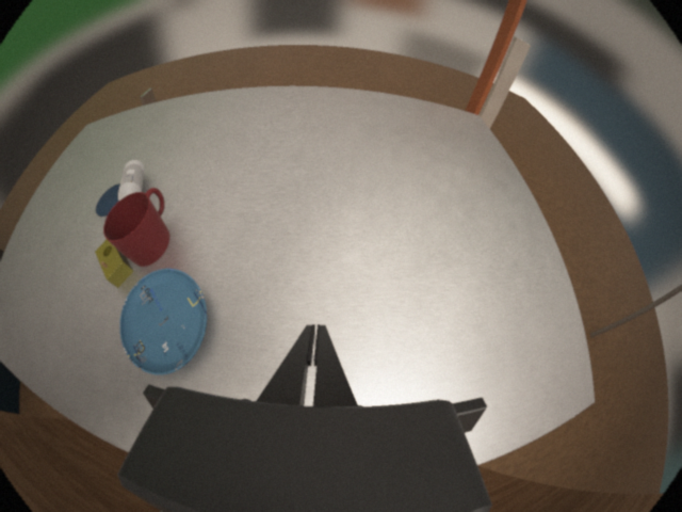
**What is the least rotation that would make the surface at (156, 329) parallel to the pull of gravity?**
90 deg

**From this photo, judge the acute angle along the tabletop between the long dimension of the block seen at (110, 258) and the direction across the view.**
37 deg

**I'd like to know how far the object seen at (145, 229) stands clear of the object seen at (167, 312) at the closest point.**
0.03 m

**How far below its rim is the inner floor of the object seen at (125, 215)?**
0.07 m

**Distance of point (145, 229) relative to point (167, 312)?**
0.12 m

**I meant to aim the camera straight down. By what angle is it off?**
30 deg

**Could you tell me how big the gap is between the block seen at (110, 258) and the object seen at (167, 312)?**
0.04 m

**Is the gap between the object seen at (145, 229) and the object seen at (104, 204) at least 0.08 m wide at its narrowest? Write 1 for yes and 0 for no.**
1

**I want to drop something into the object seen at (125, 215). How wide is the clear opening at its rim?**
0.09 m

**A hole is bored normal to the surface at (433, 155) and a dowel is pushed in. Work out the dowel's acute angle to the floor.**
90 deg

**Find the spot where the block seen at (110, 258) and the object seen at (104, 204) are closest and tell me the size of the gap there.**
0.11 m

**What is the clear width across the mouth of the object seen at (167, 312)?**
0.14 m

